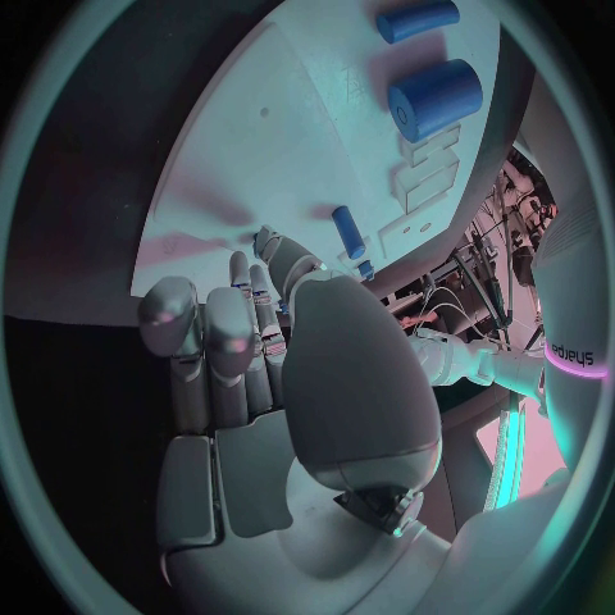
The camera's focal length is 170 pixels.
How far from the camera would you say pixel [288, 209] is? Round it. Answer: about 14 cm
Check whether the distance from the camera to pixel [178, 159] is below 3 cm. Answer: no
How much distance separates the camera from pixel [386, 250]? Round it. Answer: about 27 cm
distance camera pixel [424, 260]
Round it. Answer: about 46 cm
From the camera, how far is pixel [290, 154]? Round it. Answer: about 10 cm
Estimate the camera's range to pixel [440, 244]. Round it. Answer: about 37 cm
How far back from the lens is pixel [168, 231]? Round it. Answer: about 12 cm
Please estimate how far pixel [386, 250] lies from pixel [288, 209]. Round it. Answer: about 20 cm
